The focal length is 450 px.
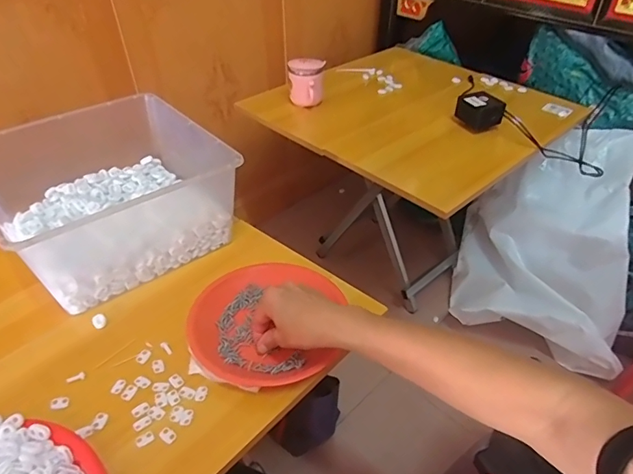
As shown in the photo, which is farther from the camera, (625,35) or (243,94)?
(243,94)

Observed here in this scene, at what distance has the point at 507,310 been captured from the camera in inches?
40.76

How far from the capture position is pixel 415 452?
88.4 cm

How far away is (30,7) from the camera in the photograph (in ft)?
2.674

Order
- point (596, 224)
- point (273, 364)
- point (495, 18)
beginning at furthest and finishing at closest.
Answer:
point (495, 18), point (596, 224), point (273, 364)

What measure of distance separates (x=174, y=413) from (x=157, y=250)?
233mm

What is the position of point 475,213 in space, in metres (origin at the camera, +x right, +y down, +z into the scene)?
(0.453, -0.063, 1.292)

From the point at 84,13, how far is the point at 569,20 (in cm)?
102.3

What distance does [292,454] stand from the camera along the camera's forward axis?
2.977 ft

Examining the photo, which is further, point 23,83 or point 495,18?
point 495,18

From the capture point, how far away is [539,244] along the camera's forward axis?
1.113 m

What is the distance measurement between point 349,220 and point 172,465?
3.063 ft

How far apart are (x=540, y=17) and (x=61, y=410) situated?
1241mm

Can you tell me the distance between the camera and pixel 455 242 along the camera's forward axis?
51.40 inches

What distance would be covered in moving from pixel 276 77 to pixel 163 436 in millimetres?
1030

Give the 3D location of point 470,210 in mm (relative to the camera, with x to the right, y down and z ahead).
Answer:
(446, -71, 1316)

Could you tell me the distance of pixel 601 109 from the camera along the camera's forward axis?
1030mm

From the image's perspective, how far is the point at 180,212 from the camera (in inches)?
26.60

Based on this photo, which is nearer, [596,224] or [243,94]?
[596,224]

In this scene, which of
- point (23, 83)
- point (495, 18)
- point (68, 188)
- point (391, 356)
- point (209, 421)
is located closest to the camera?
point (391, 356)

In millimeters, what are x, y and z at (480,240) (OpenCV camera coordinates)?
(447, 14, 1228)

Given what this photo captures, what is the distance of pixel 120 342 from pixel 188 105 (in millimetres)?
739

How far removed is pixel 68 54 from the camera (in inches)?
35.04
